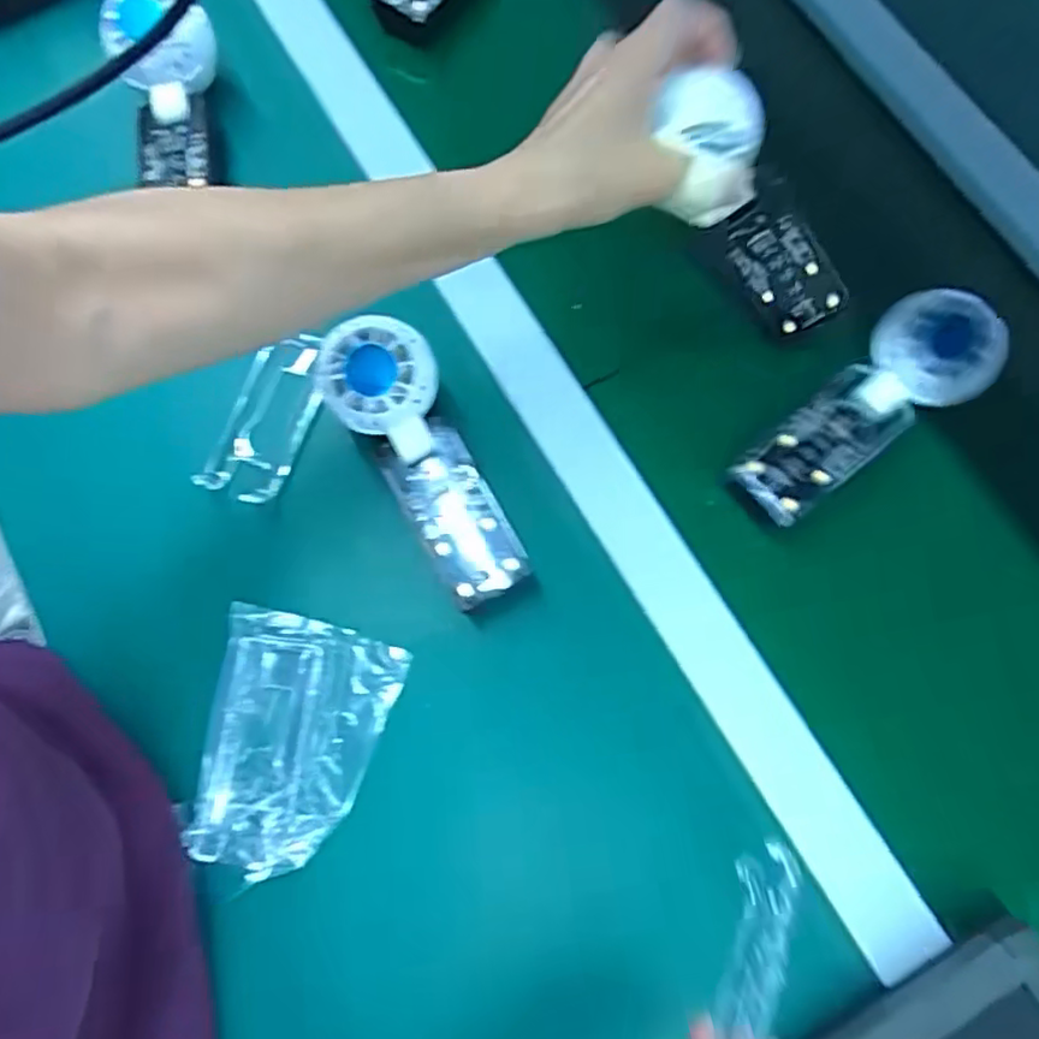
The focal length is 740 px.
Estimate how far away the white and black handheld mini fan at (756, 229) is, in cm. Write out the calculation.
Edges: (683, 71), (802, 333)
True size ~ 15.3 cm
Size in pixels = sqrt((802 - 683)**2 + (333 - 71)**2) = 288 px
Depth = focal length * true size / size in pixels = 740 * 15.3 / 288 = 39.3 cm
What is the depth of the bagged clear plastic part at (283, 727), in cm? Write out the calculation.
Edges: (302, 616), (246, 887)
True size ~ 14.4 cm
Size in pixels = sqrt((302 - 246)**2 + (887 - 616)**2) = 277 px
Depth = focal length * true size / size in pixels = 740 * 14.4 / 277 = 38.5 cm
